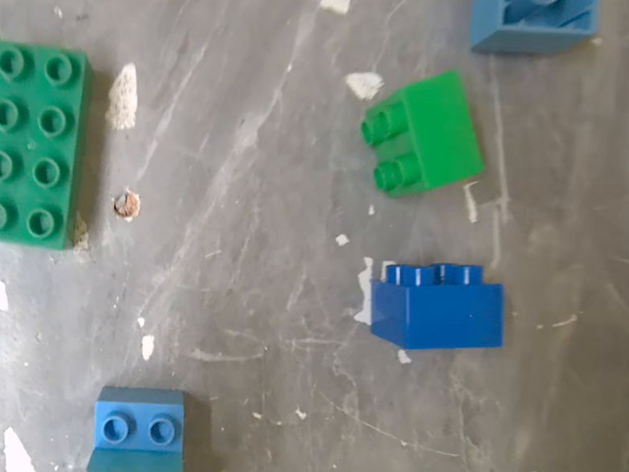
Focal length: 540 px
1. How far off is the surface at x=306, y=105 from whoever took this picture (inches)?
8.3 inches.
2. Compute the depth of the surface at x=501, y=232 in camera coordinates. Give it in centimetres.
23.1 centimetres.
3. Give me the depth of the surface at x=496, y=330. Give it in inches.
7.7 inches.
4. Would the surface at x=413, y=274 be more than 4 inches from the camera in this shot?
Yep.
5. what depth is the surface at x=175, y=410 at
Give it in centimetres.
17.8 centimetres.
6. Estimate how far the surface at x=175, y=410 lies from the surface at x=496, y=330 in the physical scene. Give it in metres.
0.107 metres.
